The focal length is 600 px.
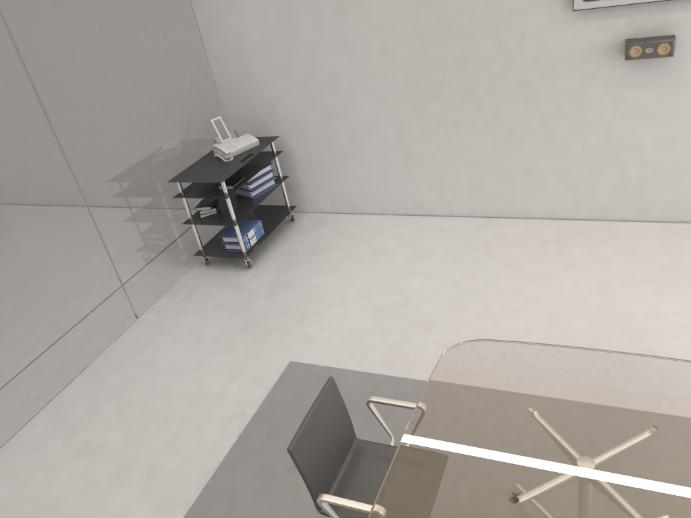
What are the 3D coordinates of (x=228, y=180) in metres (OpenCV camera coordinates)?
(-1.00, -0.67, 5.10)

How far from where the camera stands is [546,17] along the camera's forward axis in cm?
424

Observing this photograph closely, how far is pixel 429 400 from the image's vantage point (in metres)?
2.53

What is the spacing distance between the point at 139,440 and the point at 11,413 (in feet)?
3.08

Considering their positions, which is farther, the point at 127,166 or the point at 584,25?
the point at 127,166

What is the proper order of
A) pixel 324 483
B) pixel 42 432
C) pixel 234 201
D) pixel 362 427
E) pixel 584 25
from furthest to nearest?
pixel 234 201 → pixel 584 25 → pixel 42 432 → pixel 362 427 → pixel 324 483

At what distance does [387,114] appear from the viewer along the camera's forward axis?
5115 millimetres

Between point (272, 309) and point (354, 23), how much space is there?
7.80ft

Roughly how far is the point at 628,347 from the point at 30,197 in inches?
154

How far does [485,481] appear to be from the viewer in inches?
84.3

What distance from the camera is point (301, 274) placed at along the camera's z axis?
501 centimetres

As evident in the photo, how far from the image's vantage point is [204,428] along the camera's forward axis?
12.0 ft

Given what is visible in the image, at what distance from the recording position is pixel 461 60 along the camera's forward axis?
4631 mm

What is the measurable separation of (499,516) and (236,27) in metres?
4.56

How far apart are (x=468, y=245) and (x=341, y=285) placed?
1.11 meters

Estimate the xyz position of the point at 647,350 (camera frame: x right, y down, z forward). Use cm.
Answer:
(179, 54, 355)

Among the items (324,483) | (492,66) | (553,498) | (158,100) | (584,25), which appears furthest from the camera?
(158,100)

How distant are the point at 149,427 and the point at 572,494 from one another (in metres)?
2.65

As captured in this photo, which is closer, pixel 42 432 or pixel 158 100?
pixel 42 432

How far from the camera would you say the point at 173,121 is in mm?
5121

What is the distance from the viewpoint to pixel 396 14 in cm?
463

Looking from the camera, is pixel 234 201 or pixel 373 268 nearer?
pixel 373 268

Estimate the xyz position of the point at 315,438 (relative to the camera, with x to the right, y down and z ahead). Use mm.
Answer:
(-125, 746, 2492)
